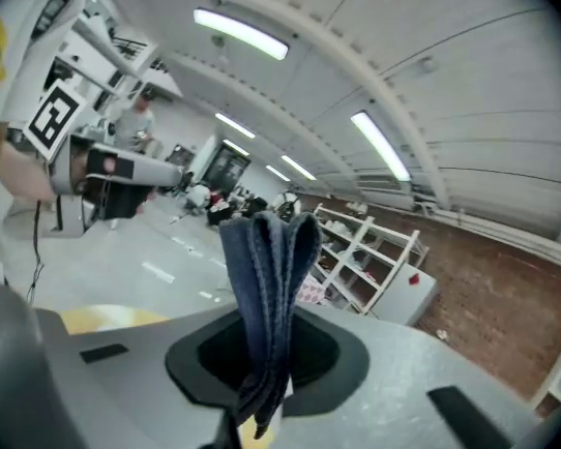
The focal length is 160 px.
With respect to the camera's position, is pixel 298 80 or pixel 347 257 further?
pixel 347 257

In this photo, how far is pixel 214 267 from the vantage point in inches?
81.78

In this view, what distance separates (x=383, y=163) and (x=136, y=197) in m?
3.296

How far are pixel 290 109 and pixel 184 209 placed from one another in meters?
3.141

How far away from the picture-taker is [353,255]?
3231 mm

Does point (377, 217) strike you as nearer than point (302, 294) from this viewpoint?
No

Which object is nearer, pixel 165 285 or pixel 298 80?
pixel 165 285

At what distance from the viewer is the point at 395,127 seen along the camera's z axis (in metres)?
1.606

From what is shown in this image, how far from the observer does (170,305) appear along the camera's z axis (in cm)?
107.5

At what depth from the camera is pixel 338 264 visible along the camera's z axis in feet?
9.480

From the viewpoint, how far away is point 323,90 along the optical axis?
1.753 metres

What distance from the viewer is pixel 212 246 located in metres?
2.599

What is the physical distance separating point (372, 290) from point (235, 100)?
17.045 ft

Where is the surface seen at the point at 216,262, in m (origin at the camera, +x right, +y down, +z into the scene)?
(-0.967, 0.582, 2.233)

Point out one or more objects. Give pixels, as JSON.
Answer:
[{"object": "cloth", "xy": [268, 262]}]

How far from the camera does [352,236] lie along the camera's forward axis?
10.591ft

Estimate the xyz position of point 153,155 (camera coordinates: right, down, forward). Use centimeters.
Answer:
(-443.7, -244.4, 423.8)

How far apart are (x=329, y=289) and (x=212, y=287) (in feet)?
7.539
